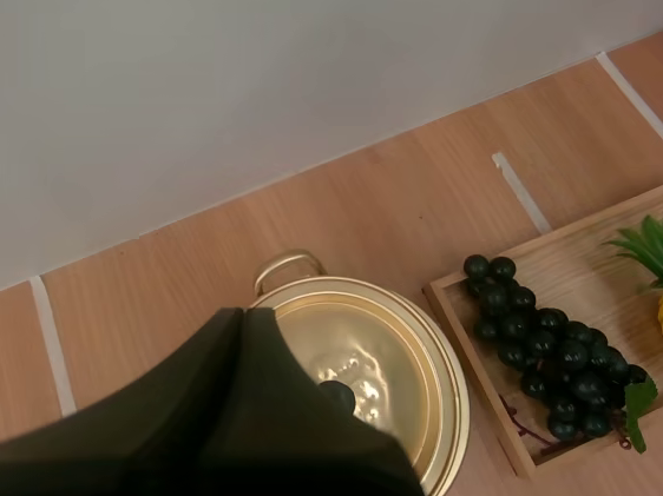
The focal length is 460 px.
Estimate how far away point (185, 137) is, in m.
0.391
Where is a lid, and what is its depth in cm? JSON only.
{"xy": [354, 332], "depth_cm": 35.9}
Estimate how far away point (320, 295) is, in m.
0.373
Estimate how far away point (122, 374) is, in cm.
43.6
